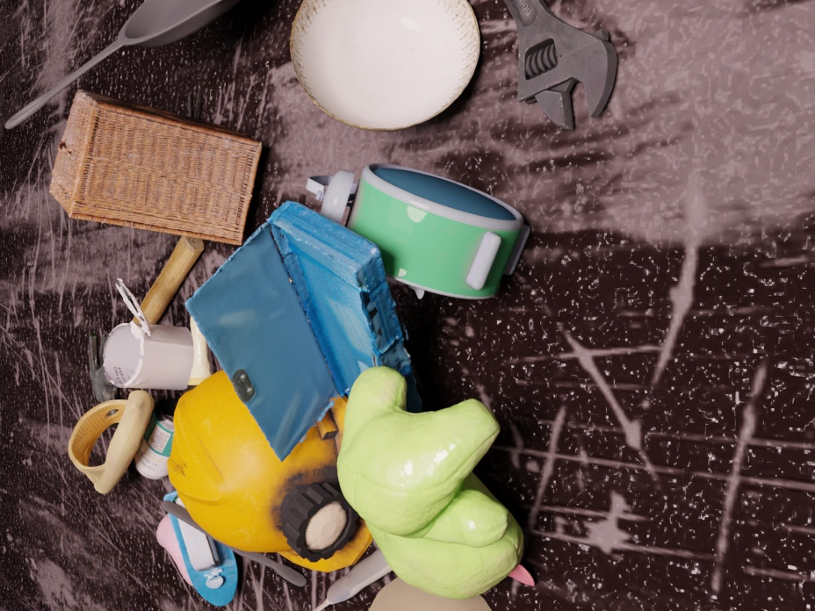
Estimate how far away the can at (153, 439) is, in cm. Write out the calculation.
Edge pixels: (162, 399), (150, 479)
True span across the line of sight: about 9.9 cm
Span in the image = sqrt((162 - 150)^2 + (479 - 399)^2) = 81 px
Focal length: about 810 px
Depth = focal length * true span / span in the image = 810 * 9.9 / 81 = 99.0 cm
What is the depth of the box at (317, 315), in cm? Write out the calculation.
Edge pixels: (292, 201), (414, 410)
True span across the line of sight: about 17.9 cm
Span in the image = sqrt((414 - 292)^2 + (410 - 201)^2) = 242 px
Depth = focal length * true span / span in the image = 810 * 17.9 / 242 = 59.9 cm
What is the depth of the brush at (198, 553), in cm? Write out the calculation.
Edge pixels: (167, 512), (228, 603)
True span across the line of sight: about 11.9 cm
Span in the image = sqrt((228 - 167)^2 + (603 - 512)^2) = 110 px
Depth = focal length * true span / span in the image = 810 * 11.9 / 110 = 87.6 cm
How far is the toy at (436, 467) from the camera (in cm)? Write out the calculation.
Edge pixels: (398, 371), (398, 577)
True span across the line of sight: about 14.5 cm
Span in the image = 577 - 371 = 206 px
Depth = focal length * true span / span in the image = 810 * 14.5 / 206 = 57.0 cm
